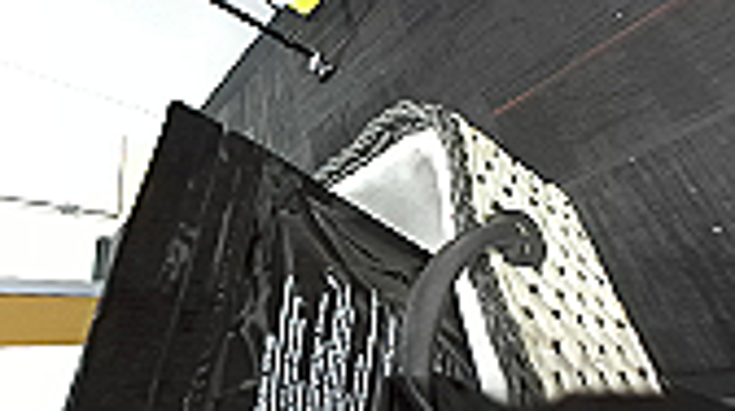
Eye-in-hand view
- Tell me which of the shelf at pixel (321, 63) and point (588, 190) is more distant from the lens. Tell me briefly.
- The shelf at pixel (321, 63) lies farther out.
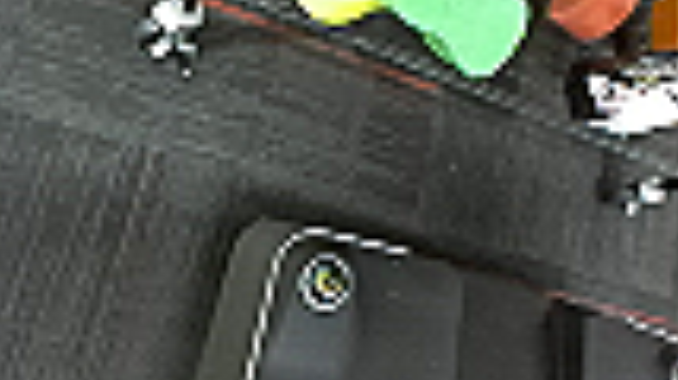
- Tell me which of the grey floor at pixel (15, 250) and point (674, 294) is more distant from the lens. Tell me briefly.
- Point (674, 294) lies farther out.
